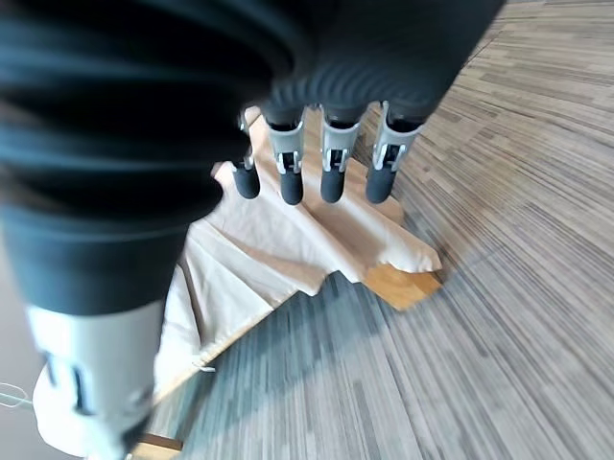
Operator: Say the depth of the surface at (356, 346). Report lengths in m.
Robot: Approx. 0.830 m.
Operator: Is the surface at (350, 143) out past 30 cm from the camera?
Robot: Nope.
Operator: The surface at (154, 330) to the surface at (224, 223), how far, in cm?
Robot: Approx. 54.5 cm.
